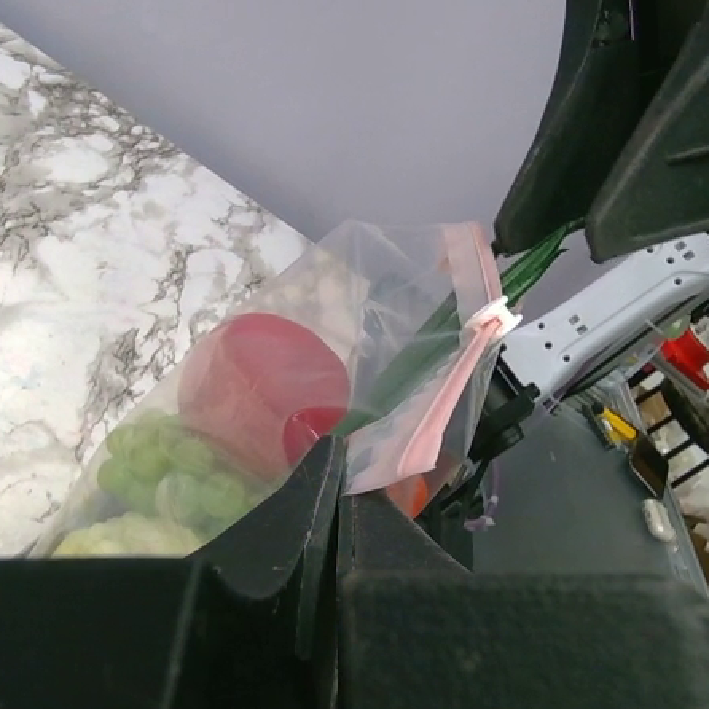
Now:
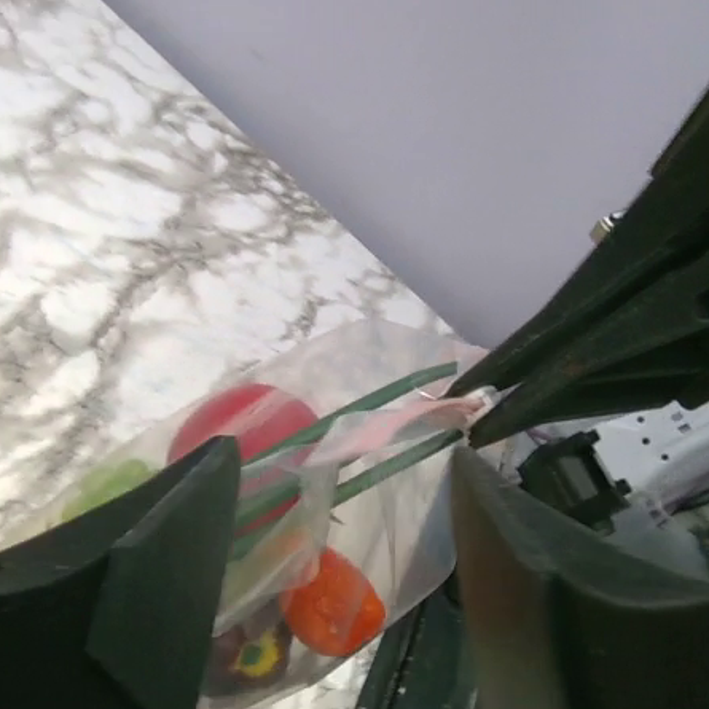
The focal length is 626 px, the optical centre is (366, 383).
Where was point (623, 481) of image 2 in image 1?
[532, 385]
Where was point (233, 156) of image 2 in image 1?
[50, 93]
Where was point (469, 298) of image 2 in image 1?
[342, 220]
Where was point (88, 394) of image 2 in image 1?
out of view
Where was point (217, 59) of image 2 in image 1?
out of view
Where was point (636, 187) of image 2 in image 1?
[494, 83]
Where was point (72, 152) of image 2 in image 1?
out of view
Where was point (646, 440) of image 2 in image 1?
[548, 344]
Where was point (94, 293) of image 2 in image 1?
out of view
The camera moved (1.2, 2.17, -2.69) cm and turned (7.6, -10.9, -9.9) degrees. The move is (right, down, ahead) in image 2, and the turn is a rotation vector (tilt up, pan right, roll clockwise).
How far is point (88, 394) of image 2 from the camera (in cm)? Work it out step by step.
Same point in image 1: out of view, so can't triangulate
Depth ≈ 43.1 cm
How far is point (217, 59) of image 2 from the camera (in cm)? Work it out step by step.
Same point in image 1: out of view, so can't triangulate
Depth ≈ 75.8 cm
